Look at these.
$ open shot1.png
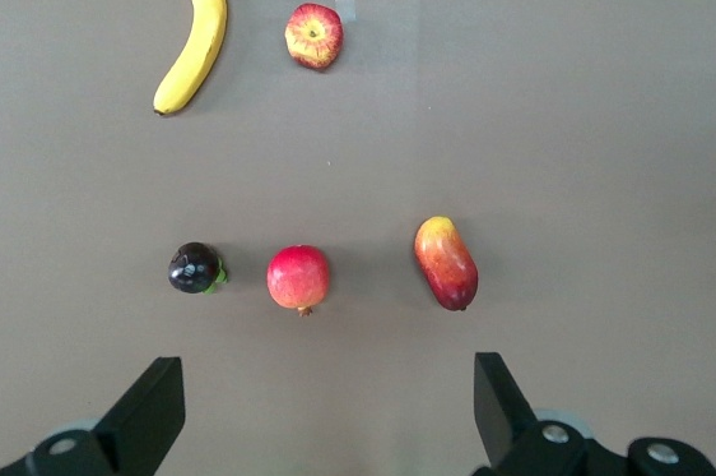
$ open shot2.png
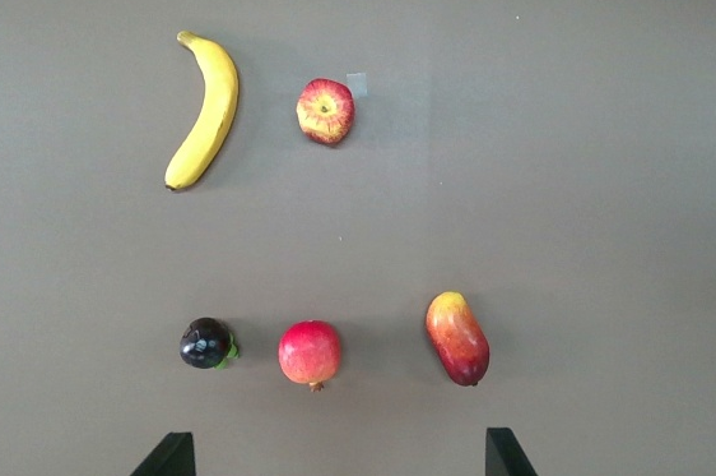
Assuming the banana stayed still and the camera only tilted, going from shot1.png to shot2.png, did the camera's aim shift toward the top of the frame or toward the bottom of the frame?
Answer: toward the top of the frame
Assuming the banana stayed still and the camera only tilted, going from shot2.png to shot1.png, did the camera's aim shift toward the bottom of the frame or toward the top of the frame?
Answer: toward the bottom of the frame
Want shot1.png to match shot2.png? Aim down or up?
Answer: up
